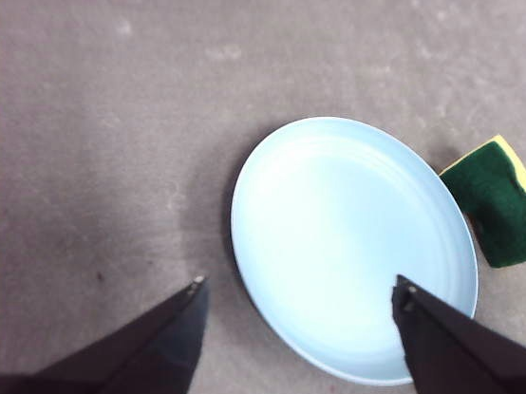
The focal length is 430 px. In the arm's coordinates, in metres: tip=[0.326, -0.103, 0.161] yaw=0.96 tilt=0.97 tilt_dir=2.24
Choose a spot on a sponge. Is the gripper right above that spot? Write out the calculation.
Sponge: pixel (516, 222)
Going straight down, the gripper lands at: (202, 377)
Error right in the image ≈ 0.236 m
Error up in the image ≈ 0.126 m
Image right, in the arm's axes = (cos(yaw), sin(yaw)) = (cos(0.96), sin(0.96)) = (0.574, 0.819)
Image up, in the arm's axes = (-sin(yaw), cos(yaw)) = (-0.819, 0.574)
Move = error right × image right + error up × image up = 0.236 × (0.574, 0.819) + 0.126 × (-0.819, 0.574) = (0.032, 0.266) m
Target = tip + move = (0.326, -0.103) + (0.032, 0.266) = (0.358, 0.163) m
Distance to move = √(0.032² + 0.266²) = 0.268 m
Lined up (within 0.02 m)? 0.268 ≥ 0.02, so no
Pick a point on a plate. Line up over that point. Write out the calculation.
Plate: pixel (339, 212)
Going straight down, the gripper lands at: (202, 377)
Error right in the image ≈ 0.091 m
Error up in the image ≈ 0.126 m
Image right, in the arm's axes = (cos(yaw), sin(yaw)) = (cos(0.96), sin(0.96)) = (0.574, 0.819)
Image up, in the arm's axes = (-sin(yaw), cos(yaw)) = (-0.819, 0.574)
Move = error right × image right + error up × image up = 0.091 × (0.574, 0.819) + 0.126 × (-0.819, 0.574) = (-0.051, 0.147) m
Target = tip + move = (0.326, -0.103) + (-0.051, 0.147) = (0.275, 0.044) m
Distance to move = √((-0.051)² + 0.147²) = 0.156 m
Already lined up (within 0.02 m)? 0.156 ≥ 0.02, so no
